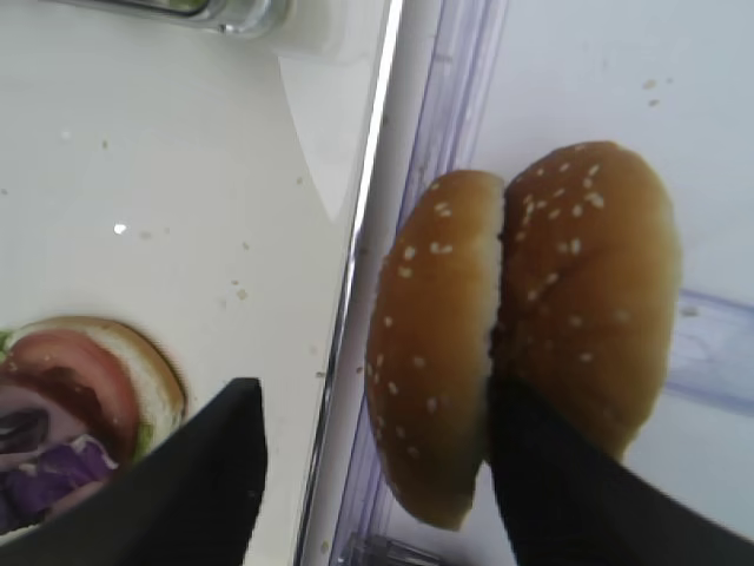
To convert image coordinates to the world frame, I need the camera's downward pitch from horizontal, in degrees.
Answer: about 70 degrees
